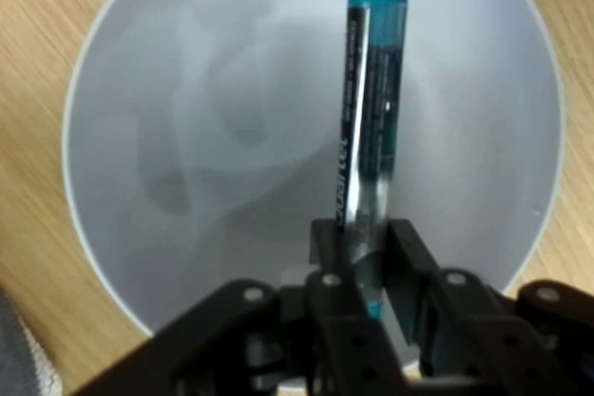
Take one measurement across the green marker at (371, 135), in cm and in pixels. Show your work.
Physical size ≈ 1.5 cm
Edge pixels: (340, 133), (397, 137)
Size in the image = √((397 − 340)² + (137 − 133)²) = 57 px
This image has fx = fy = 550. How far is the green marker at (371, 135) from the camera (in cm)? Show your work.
Depth = focal length × physical size / size in the image = 550 × 1.5 / 57 = 14.5 cm
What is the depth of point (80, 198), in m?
0.178
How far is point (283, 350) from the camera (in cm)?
12.2
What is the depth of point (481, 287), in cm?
12.5
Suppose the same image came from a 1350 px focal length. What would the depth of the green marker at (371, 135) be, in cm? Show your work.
Depth = focal length × physical size / size in the image = 1350 × 1.5 / 57 = 35.5 cm
